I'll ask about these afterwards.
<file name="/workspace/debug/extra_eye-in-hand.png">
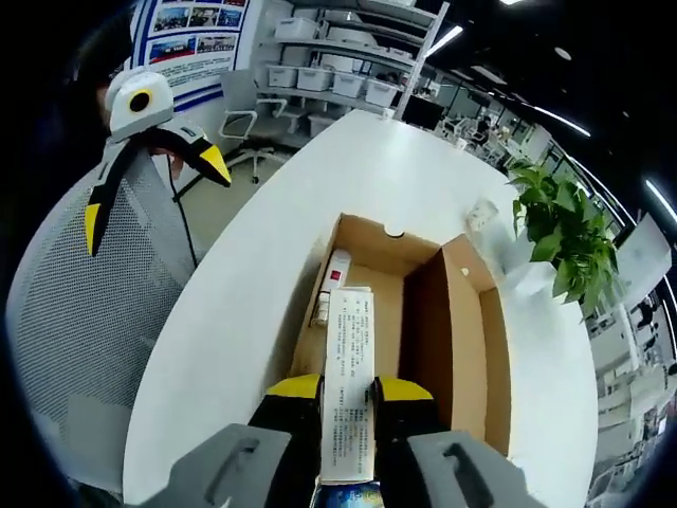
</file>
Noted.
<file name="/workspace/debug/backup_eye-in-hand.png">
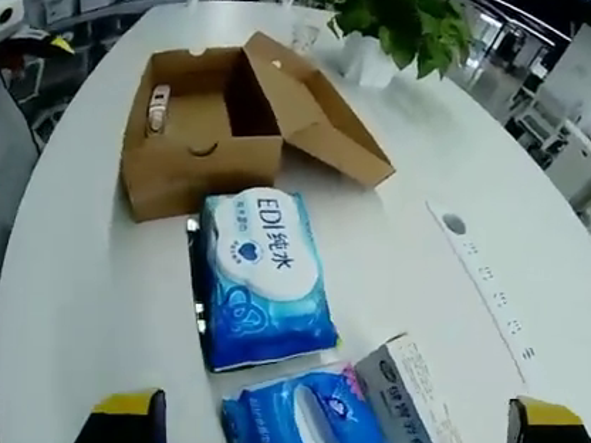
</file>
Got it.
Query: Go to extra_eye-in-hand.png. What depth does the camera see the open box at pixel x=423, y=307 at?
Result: Somewhere near 293 mm.
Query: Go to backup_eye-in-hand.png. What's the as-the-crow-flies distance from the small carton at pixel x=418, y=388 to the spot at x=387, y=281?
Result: It comes to 143 mm.
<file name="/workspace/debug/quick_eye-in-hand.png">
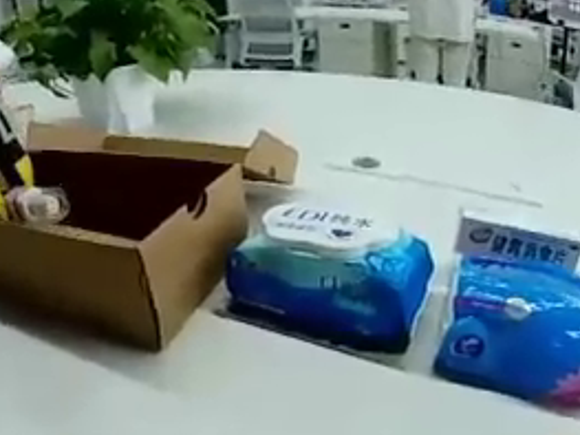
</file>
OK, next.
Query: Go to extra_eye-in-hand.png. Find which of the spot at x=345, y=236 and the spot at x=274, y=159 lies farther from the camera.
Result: The spot at x=274, y=159 is deeper.
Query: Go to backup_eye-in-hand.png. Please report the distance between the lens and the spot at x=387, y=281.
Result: I'd estimate 303 mm.
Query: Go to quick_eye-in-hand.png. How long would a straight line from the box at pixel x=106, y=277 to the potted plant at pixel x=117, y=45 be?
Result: Somewhere around 534 mm.
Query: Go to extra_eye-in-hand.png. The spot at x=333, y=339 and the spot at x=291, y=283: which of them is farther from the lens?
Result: The spot at x=291, y=283 sits farther back.
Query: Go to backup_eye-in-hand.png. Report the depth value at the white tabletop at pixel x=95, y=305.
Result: 225 mm or so.
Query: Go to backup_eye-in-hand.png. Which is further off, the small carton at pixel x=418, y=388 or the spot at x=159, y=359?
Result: The spot at x=159, y=359 lies farther out.
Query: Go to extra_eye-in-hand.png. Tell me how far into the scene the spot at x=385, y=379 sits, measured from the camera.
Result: 103 mm.
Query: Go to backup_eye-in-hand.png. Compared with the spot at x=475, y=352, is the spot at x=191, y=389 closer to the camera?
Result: yes
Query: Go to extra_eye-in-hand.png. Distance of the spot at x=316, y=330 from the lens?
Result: 275 mm from the camera.
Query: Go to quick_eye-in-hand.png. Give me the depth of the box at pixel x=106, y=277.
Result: It's roughly 308 mm from the lens.
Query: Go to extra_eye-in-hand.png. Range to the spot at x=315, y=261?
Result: I'd estimate 342 mm.
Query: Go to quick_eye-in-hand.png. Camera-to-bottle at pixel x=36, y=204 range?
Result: About 355 mm from the camera.
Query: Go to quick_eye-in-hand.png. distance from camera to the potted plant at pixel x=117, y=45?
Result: Depth: 698 mm.
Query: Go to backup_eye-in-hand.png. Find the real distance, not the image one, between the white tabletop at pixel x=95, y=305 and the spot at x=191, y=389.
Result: roughly 119 mm
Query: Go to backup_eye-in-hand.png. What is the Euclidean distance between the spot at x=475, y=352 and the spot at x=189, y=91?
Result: Around 574 mm.
